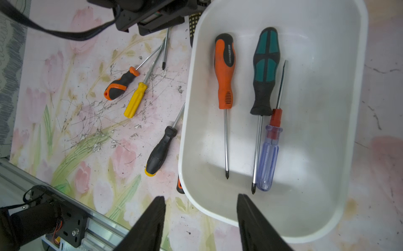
Give the depth of the white storage box at (322, 130) relative to the camera. (Unit: cm)

16.2 centimeters

How far left or right of the fingertips is the white storage box at (322, 130)? (Unit: cm)

right by 14.1 centimeters

